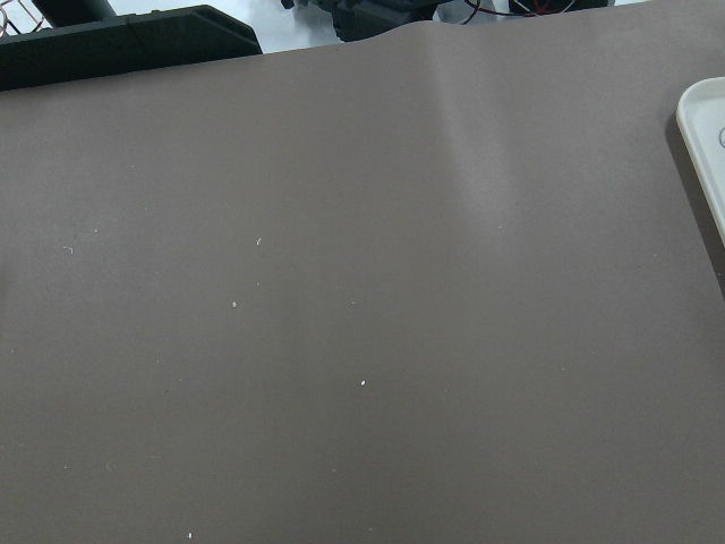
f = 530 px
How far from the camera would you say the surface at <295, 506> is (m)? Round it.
0.34 m
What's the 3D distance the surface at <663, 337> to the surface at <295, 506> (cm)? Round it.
27 cm
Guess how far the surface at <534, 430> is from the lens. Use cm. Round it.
34 cm
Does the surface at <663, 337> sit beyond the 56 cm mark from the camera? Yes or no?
no
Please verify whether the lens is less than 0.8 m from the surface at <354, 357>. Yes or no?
yes
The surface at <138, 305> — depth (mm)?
417 mm
